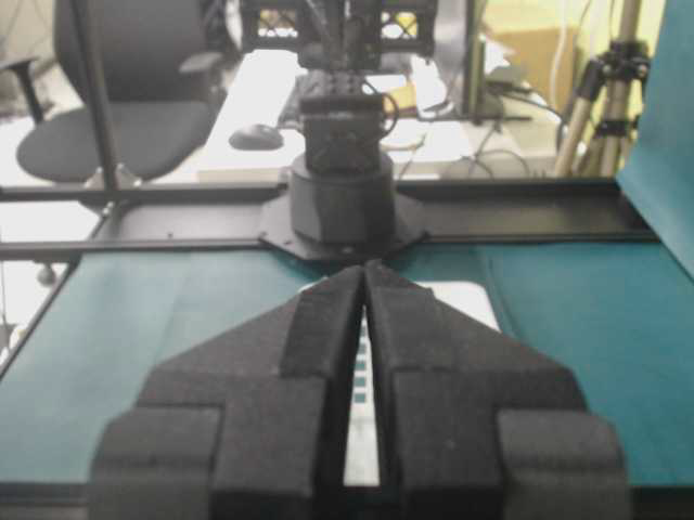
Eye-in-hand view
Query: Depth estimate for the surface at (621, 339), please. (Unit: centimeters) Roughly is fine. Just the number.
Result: 65
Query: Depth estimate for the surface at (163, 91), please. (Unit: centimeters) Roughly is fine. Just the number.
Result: 204
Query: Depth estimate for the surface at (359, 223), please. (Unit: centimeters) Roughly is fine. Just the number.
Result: 73
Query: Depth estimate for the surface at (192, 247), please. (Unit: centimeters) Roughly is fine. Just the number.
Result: 77
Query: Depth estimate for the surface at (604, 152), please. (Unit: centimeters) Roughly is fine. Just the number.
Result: 106
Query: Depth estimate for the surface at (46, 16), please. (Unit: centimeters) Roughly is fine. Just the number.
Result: 284
